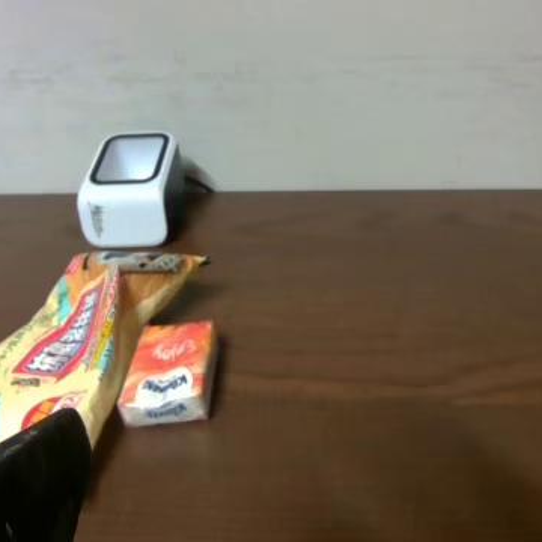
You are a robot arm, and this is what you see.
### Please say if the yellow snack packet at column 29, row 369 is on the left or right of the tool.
left

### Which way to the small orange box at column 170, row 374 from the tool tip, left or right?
left

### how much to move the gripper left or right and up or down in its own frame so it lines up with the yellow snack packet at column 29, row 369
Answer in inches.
left: 7.4 inches, down: 4.4 inches

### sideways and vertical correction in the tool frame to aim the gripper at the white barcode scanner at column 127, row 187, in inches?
left: 7.8 inches, down: 2.1 inches

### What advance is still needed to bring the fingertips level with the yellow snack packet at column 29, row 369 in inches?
approximately 6.9 inches

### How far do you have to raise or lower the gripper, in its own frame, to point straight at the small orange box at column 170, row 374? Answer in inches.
down: 4.4 inches

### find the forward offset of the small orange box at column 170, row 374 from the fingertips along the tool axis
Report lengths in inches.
approximately 6.9 inches

